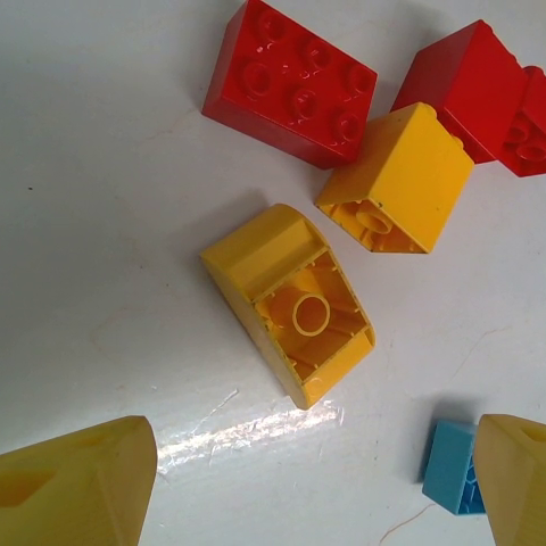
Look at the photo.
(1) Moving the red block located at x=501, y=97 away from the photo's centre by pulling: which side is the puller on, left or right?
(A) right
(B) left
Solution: A
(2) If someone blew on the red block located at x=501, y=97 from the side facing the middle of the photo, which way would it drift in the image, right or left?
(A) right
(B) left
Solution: A
